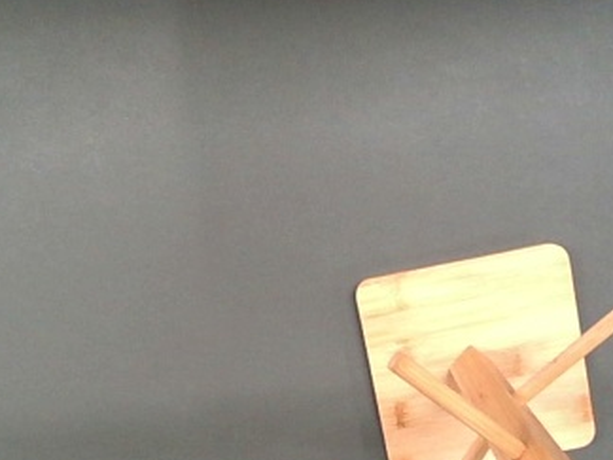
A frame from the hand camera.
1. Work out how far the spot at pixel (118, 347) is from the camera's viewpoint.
The z-distance from the camera to the spot at pixel (118, 347) is 57.7 centimetres.
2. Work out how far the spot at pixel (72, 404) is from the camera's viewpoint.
The z-distance from the camera to the spot at pixel (72, 404) is 58.0 centimetres.
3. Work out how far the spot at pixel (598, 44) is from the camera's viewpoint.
The z-distance from the camera to the spot at pixel (598, 44) is 54.9 centimetres.
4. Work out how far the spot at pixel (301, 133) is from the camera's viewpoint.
The z-distance from the camera to the spot at pixel (301, 133) is 56.3 centimetres.
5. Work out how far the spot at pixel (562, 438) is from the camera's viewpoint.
The z-distance from the camera to the spot at pixel (562, 438) is 55.2 centimetres.
